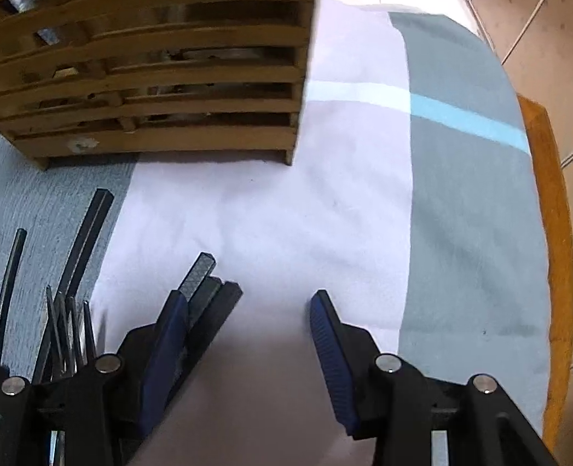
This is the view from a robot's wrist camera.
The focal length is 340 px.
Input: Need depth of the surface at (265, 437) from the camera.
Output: 10.8 centimeters
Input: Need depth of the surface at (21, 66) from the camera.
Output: 6.7 centimeters
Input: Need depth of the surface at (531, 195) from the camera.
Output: 14.3 centimeters
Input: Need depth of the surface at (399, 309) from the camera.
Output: 12.7 centimeters
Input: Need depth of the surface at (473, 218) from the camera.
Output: 13.9 centimeters
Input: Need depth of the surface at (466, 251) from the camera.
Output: 13.5 centimeters
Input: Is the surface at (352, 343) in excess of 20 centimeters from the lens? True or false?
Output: False
